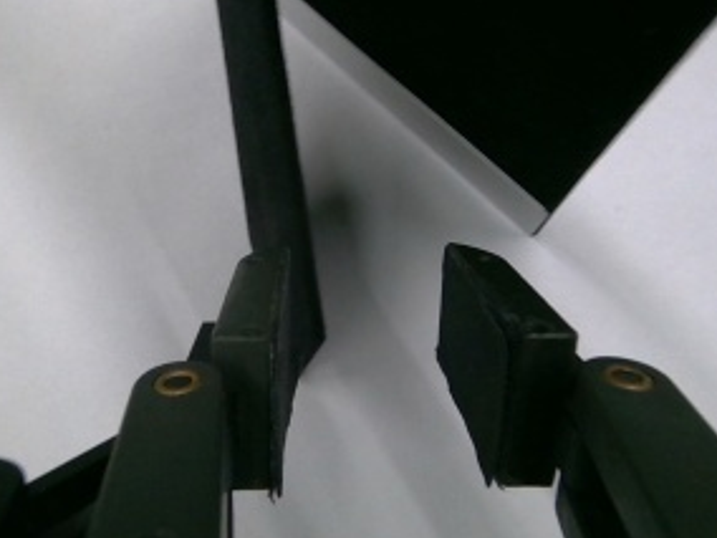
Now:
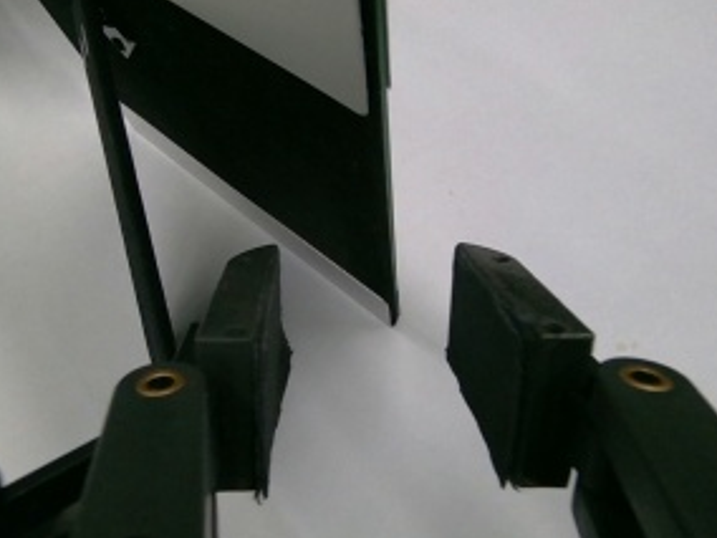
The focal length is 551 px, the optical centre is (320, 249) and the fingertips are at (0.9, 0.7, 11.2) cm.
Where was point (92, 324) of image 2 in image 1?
[189, 202]
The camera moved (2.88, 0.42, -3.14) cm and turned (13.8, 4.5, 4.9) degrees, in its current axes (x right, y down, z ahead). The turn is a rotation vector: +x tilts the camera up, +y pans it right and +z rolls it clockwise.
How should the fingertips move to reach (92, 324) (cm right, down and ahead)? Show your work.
Match in image 1: (189, 202)
Lens distortion: small
Corrected for the turn = (189, 202) rotated by (-13.8, -4.5, -4.9) degrees = (143, 350)
Parallax in x = 143 - 92 = 51 px
Pixels from centre = 143 - 320 = -177 px
Depth = (focal length × move right - pixels from centre × move ahead) / parallax = (551 × 2.88 - (-177) × (-3.14)) / 51 = (1586.88 - 555.78) / 51 = 1031.1 / 51 = 20.2 cm
Right of the camera = (x - centre x) × depth / focal length = (92 - 320) × 20.2 / 551 = -8.4 cm
Down from the camera = (y - centre y) × depth / focal length = (324 - 249) × 20.2 / 551 = 2.7 cm
Offset = (right, down, depth) - fingertips = (-8.4, 2.7, 20.2) - (0.9, 0.7, 11.2) = (-9.3, 2.0, 9.0) cm
Between the fingers? no
